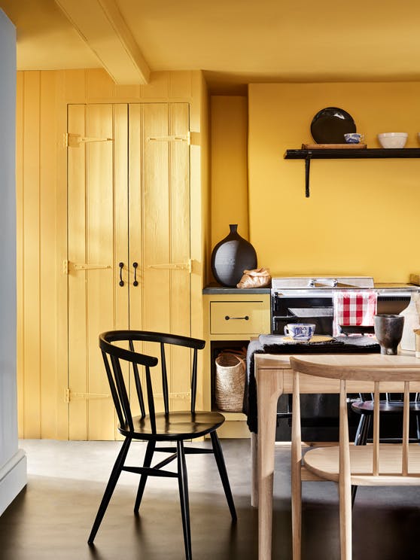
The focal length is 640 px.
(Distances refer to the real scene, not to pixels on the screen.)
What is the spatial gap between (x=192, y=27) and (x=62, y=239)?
63.7 inches

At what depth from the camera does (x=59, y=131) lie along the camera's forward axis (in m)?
4.21

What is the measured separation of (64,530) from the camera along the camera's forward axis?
9.15 ft

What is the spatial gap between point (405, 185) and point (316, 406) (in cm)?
178

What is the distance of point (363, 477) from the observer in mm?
2041

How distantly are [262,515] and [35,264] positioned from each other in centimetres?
257

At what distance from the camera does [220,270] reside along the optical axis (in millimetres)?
4336

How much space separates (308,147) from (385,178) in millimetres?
637

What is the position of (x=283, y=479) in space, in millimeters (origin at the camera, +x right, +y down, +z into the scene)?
(393, 1071, 3412)

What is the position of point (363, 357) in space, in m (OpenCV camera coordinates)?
(0.60, 0.30, 2.49)

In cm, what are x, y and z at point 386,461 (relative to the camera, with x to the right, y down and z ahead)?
(60, 62, 216)

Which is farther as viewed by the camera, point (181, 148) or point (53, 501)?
point (181, 148)

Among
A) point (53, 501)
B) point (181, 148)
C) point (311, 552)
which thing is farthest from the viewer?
point (181, 148)

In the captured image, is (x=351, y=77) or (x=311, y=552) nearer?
(x=311, y=552)

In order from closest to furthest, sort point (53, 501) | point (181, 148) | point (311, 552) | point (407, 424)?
point (407, 424) → point (311, 552) → point (53, 501) → point (181, 148)

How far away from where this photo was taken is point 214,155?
4.91 meters

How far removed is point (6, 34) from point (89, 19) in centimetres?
48

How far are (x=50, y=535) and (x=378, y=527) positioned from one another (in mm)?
1427

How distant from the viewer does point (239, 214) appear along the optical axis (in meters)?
4.92

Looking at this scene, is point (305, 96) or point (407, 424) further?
point (305, 96)

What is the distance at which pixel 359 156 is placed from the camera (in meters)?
4.54

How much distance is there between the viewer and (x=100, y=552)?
255 cm

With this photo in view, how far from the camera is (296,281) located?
14.1 feet
